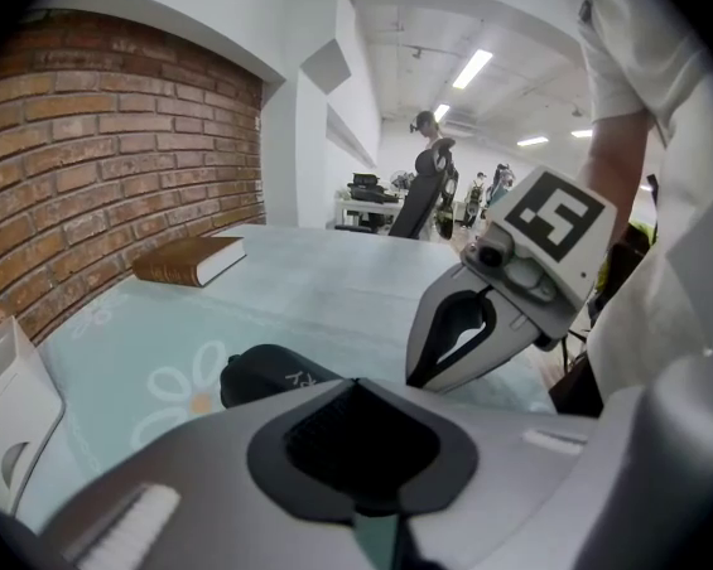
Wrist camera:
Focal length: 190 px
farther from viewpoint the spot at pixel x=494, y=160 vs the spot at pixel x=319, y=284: spot at pixel x=494, y=160
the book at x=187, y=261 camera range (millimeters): 274
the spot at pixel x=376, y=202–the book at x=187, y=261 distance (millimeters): 1648
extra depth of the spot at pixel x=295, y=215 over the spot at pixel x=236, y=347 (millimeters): 740
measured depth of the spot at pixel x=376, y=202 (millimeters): 1675
